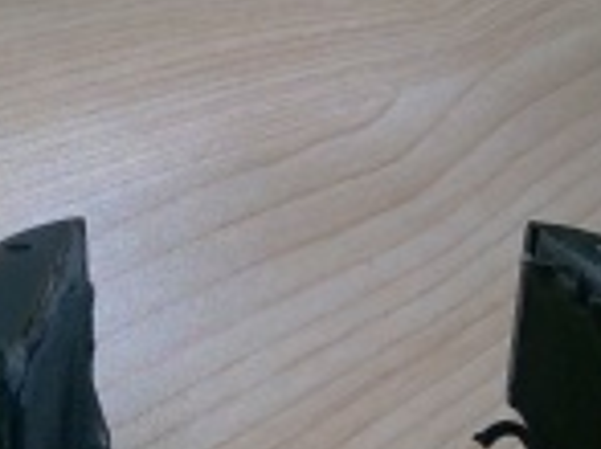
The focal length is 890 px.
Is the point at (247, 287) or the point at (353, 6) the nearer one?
point at (247, 287)
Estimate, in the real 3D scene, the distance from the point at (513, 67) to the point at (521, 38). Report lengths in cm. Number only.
1.1
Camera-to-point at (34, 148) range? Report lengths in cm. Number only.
15.7
